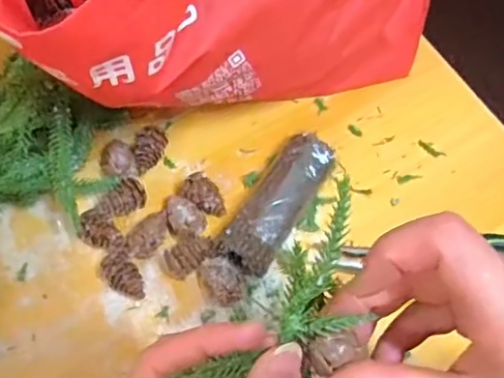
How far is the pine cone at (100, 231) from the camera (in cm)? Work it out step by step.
Edges: (78, 231), (120, 231)
Actual size ≈ 2.8 cm
Size in the image = 120 − 78 = 42 px
Focal length ≈ 570 px
Depth = focal length × actual size / size in the image = 570 × 2.8 / 42 = 38.0 cm
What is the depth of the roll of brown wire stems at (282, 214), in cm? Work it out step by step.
Edges: (320, 139), (236, 266)
Actual size ≈ 10.7 cm
Size in the image = √((320 − 236)² + (266 − 139)²) = 152 px
Depth = focal length × actual size / size in the image = 570 × 10.7 / 152 = 40.1 cm
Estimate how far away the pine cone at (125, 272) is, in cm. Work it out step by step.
Edges: (103, 257), (144, 296)
Actual size ≈ 3.8 cm
Size in the image = √((144 − 103)² + (296 − 257)²) = 57 px
Depth = focal length × actual size / size in the image = 570 × 3.8 / 57 = 38.0 cm
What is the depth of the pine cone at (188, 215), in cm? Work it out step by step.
Edges: (166, 216), (205, 216)
Actual size ≈ 2.7 cm
Size in the image = 205 − 166 = 39 px
Depth = focal length × actual size / size in the image = 570 × 2.7 / 39 = 39.5 cm
